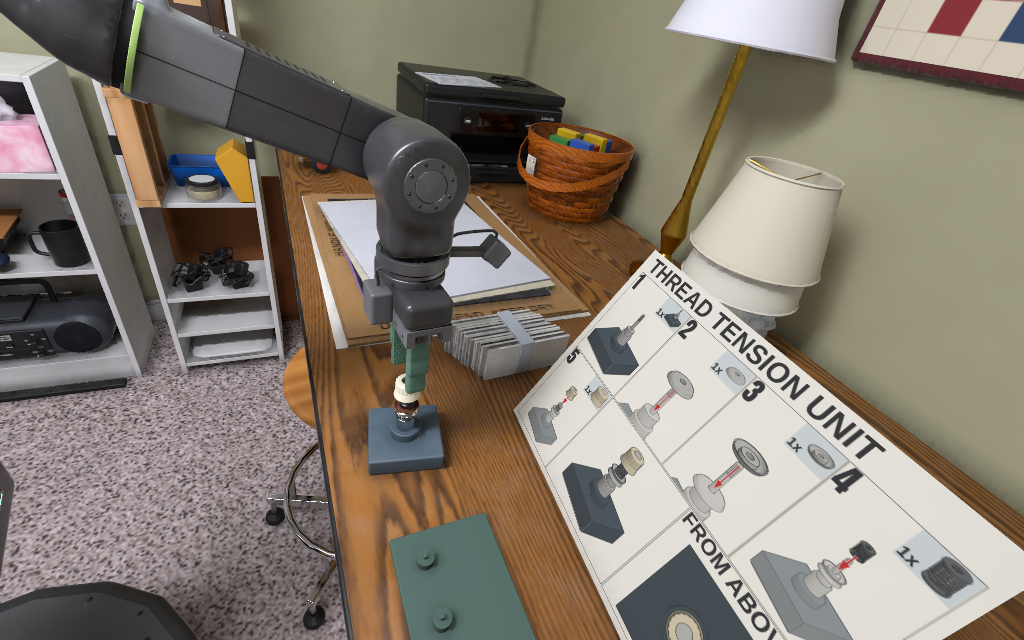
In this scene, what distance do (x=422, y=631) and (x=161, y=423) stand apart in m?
1.477

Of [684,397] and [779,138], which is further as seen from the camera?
[779,138]

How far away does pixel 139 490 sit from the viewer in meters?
1.291

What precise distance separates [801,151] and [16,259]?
2.086 m

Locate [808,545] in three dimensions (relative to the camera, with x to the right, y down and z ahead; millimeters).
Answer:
(236, 179, 369)

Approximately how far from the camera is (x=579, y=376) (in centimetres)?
61.0

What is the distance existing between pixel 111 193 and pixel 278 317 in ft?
2.200

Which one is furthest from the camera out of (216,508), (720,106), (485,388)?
(216,508)

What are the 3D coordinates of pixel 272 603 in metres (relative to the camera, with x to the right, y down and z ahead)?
(-0.578, 0.684, 1.118)

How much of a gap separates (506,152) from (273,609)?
145.3 centimetres

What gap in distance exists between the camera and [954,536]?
1.025ft

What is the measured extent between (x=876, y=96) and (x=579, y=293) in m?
0.627

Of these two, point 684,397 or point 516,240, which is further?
point 516,240

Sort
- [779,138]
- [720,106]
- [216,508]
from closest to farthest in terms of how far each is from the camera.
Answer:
[720,106] → [779,138] → [216,508]

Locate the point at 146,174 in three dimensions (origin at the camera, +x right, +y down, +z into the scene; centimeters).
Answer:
(-99.6, -39.6, 126.3)

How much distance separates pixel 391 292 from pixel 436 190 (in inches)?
4.48

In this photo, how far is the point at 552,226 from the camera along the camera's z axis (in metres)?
1.300

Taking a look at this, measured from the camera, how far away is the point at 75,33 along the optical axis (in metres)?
0.283

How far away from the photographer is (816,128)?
2.981ft

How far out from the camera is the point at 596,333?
61.5cm

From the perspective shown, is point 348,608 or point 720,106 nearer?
point 348,608

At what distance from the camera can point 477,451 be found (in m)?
0.615

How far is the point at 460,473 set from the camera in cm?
58.3
